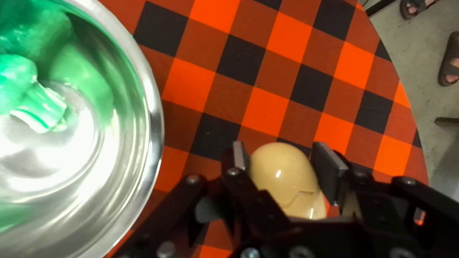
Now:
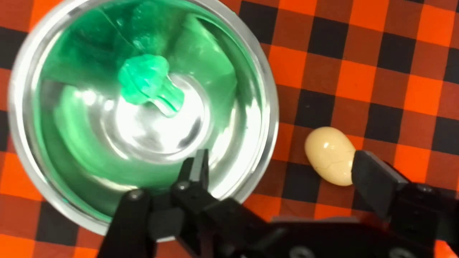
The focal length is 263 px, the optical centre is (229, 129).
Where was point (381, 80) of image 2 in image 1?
[292, 114]
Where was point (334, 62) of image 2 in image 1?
[244, 88]
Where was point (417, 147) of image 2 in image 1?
hidden
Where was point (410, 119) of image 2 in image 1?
hidden
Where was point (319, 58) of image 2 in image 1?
[228, 81]
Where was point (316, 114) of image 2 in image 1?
[217, 143]
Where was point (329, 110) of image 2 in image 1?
[231, 140]
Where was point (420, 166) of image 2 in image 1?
hidden
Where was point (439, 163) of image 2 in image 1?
hidden
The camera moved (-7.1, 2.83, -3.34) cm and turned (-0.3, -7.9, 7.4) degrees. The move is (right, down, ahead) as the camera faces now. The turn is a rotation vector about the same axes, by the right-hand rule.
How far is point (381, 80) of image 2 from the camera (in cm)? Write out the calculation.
Same point in image 1: (292, 114)
Lens distortion: small
Corrected for the turn = (292, 114) rotated by (0.3, 7.9, -7.4) degrees = (329, 101)
Shift in x = 329 - 381 = -52 px
Pixels from centre = 329 - 229 = 100 px
Depth = (focal length * move right - pixels from centre * move ahead) / shift = (263 * (-7.1) - 100 * (-3.34)) / (-52) = (-1867.3 - (-334)) / (-52) = -1533.3 / (-52) = 29.5 cm
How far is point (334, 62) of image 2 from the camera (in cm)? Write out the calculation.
Same point in image 1: (244, 88)
Lens distortion: small
Corrected for the turn = (244, 88) rotated by (0.3, 7.9, -7.4) degrees = (275, 82)
Shift in x = 275 - 334 = -59 px
Pixels from centre = 275 - 229 = 46 px
Depth = (focal length * move right - pixels from centre * move ahead) / shift = (263 * (-7.1) - 46 * (-3.34)) / (-59) = (-1867.3 - (-153.64)) / (-59) = -1713.66 / (-59) = 29.0 cm
